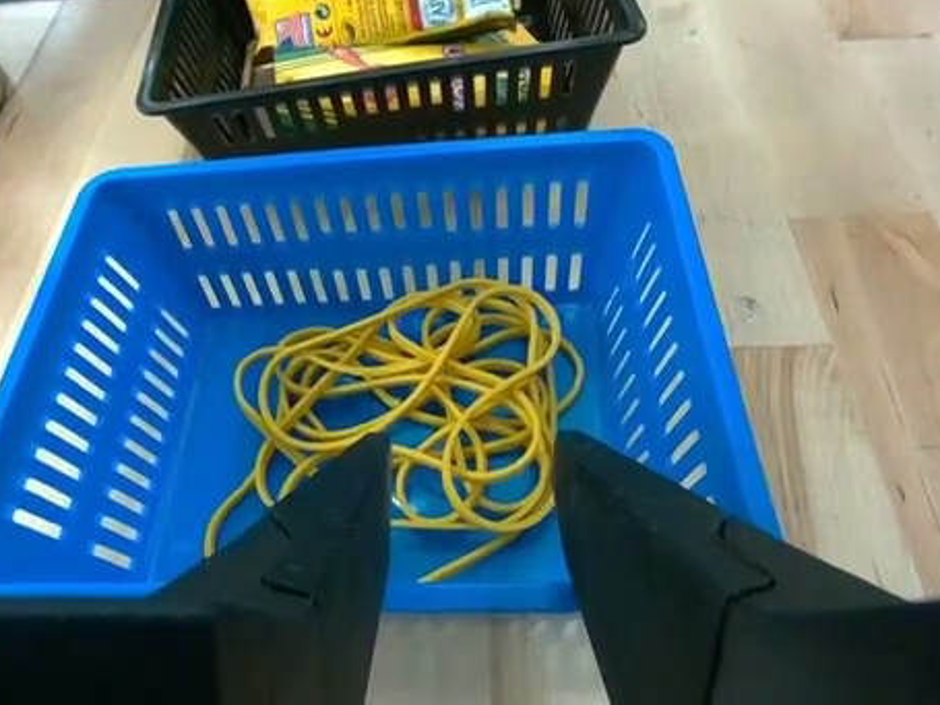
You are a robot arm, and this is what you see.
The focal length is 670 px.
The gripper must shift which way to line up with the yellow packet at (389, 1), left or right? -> left
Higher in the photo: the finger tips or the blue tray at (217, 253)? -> the blue tray at (217, 253)
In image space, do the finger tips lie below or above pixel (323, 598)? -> above
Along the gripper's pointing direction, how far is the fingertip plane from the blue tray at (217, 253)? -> approximately 9.6 cm
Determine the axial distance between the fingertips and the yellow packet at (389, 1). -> approximately 15.9 cm
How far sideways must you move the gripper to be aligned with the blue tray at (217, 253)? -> 6.8 cm to the left
